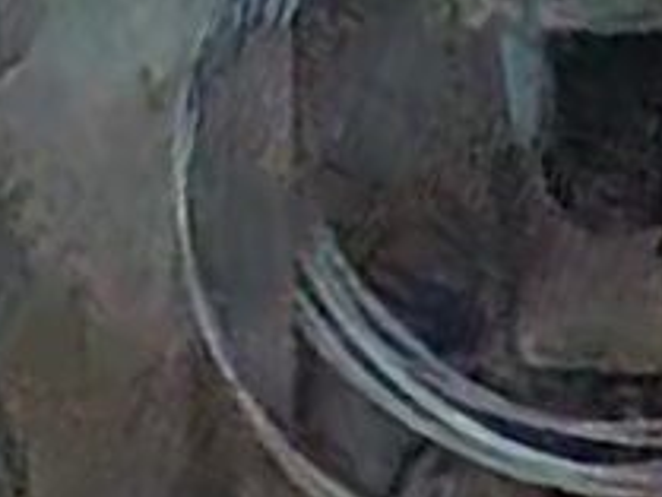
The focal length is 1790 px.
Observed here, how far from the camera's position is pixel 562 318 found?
186.5cm

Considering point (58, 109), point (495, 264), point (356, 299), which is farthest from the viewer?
point (495, 264)

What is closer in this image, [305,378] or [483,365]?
[305,378]

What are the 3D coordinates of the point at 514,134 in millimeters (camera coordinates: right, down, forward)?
(174, -108, 1695)

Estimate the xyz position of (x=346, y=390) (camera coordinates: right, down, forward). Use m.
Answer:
(0.015, 0.134, 1.697)

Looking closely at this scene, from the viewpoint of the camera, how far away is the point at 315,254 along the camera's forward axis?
1631 millimetres

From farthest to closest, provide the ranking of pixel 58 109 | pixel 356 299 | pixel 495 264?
1. pixel 495 264
2. pixel 356 299
3. pixel 58 109

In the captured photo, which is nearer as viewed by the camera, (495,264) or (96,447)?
(96,447)

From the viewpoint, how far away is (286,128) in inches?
67.86

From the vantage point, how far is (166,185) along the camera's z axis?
1561 millimetres

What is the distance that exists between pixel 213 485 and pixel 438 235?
35.6 centimetres

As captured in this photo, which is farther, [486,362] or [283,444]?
[486,362]

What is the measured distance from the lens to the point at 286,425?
66.55 inches

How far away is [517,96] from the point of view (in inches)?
64.60

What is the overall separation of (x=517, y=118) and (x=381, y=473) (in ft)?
1.205

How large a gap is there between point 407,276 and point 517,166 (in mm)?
213

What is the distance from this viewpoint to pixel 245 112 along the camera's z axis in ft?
5.548

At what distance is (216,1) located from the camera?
1.550m

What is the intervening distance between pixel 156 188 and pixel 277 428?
253mm

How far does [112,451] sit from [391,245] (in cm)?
38.5

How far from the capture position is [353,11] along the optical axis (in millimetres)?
1606

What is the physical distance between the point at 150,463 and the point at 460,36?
477 mm

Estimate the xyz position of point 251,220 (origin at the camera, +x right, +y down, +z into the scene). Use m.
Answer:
(-0.069, -0.025, 1.590)
